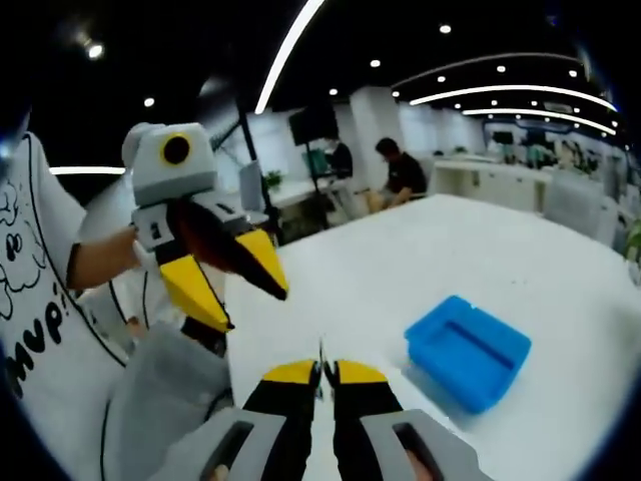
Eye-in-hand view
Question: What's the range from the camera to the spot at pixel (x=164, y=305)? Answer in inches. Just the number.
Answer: 31.8

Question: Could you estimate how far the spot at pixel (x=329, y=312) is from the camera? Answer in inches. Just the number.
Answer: 16.8

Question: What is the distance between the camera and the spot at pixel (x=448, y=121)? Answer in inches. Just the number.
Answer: 158.1

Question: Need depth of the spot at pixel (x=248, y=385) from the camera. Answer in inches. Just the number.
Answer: 11.4

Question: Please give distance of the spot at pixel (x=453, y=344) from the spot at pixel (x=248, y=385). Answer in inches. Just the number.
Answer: 13.4

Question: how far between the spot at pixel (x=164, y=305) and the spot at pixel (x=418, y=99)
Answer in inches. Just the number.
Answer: 221.7

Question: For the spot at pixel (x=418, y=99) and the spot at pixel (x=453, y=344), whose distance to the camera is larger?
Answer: spot at pixel (x=418, y=99)

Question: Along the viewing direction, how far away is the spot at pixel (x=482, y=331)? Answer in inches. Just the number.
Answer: 9.8

